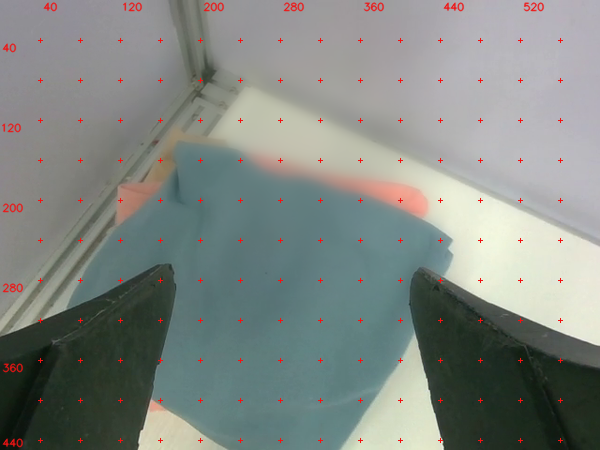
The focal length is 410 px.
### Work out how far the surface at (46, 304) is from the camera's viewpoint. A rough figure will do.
44 centimetres.

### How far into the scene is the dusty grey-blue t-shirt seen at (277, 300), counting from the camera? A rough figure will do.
34 centimetres.

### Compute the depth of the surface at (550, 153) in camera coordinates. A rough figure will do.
44 centimetres.

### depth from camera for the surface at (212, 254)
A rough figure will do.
34 centimetres.

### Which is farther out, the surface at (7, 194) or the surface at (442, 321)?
The surface at (7, 194).

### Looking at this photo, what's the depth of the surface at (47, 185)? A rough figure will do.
42 centimetres.

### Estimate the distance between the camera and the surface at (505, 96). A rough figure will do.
41 centimetres.

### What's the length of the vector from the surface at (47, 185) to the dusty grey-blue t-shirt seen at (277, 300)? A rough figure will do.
29 centimetres.

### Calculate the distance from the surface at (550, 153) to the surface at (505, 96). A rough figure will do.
9 centimetres.

